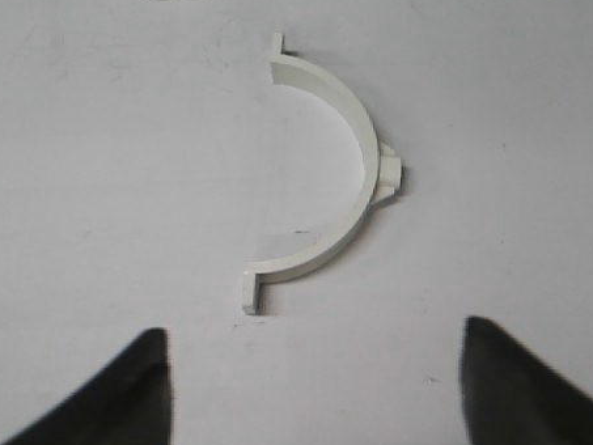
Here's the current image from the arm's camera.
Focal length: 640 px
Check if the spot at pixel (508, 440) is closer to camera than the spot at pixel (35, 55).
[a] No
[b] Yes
[b] Yes
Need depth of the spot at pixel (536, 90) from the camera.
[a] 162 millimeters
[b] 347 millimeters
[b] 347 millimeters
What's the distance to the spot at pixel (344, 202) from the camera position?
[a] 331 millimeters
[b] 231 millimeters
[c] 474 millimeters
[a] 331 millimeters
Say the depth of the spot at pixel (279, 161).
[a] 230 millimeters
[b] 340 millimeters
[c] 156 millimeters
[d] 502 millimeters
[b] 340 millimeters
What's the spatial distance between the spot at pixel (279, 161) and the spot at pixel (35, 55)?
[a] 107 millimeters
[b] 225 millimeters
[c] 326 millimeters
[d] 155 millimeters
[d] 155 millimeters
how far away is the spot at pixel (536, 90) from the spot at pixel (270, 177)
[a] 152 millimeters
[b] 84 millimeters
[a] 152 millimeters
